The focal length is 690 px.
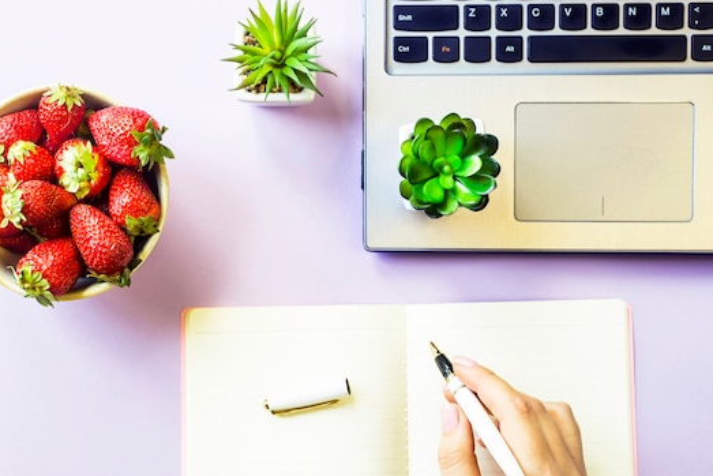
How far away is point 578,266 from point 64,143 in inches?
17.2

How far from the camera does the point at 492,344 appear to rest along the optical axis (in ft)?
1.99

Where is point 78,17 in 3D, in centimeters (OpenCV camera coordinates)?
(-25, -19, 60)

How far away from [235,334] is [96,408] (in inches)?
5.6

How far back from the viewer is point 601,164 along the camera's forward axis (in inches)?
22.4

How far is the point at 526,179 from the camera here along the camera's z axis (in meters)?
0.57

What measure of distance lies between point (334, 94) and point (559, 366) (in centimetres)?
31

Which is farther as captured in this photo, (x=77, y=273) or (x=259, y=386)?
(x=259, y=386)

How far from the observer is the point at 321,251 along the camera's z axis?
61cm

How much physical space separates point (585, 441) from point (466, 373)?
0.14 metres

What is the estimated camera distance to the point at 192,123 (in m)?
0.61

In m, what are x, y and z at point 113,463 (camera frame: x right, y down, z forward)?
(-0.22, 0.20, 0.61)

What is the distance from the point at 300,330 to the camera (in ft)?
1.98

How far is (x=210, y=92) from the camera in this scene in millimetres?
609

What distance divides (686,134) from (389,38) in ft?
0.84

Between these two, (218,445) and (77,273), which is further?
(218,445)

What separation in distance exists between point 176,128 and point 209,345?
7.6 inches

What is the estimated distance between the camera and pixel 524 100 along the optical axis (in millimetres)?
562

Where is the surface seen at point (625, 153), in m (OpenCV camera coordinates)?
(0.22, -0.07, 0.57)

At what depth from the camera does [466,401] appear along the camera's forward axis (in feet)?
1.75

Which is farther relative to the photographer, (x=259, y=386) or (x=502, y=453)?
(x=259, y=386)
